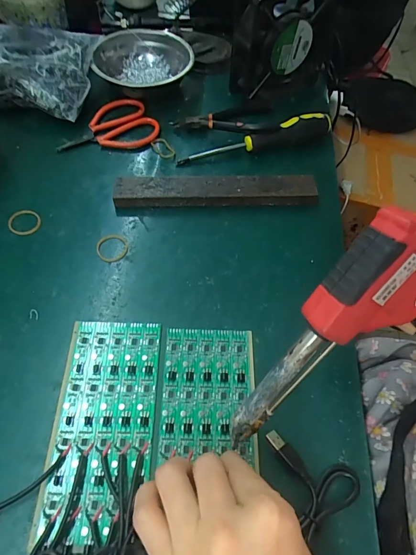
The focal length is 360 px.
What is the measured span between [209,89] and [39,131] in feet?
0.735

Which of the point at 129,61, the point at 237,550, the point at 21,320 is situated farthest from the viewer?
the point at 129,61

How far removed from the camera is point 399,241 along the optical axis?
0.185 meters

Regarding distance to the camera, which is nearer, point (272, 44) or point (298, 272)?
point (298, 272)

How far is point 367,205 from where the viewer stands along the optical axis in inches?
32.00

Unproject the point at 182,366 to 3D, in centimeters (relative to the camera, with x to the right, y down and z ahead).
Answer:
(-2.0, 7.1, 28.5)

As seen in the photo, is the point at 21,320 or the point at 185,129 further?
the point at 185,129

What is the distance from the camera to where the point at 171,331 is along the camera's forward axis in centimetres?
29.9

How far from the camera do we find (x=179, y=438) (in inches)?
10.14

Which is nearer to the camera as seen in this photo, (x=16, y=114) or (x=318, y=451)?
(x=318, y=451)

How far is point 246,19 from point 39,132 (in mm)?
268

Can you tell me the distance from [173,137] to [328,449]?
14.41 inches

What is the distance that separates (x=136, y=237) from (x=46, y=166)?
0.137 meters

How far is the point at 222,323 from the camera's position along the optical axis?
12.08 inches

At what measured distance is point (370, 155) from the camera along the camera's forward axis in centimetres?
92.9

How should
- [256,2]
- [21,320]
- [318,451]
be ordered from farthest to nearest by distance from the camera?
[256,2] > [21,320] > [318,451]

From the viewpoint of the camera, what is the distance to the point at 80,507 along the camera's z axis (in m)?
0.232

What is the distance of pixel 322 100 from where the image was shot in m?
0.510

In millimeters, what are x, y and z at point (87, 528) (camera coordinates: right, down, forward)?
(-77, 159, 226)

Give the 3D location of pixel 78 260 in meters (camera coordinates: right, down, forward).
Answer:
(-0.122, -0.016, 0.335)

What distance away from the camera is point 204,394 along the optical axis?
27.4cm

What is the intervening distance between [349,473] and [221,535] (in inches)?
5.13

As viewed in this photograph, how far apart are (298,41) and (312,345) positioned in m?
0.377
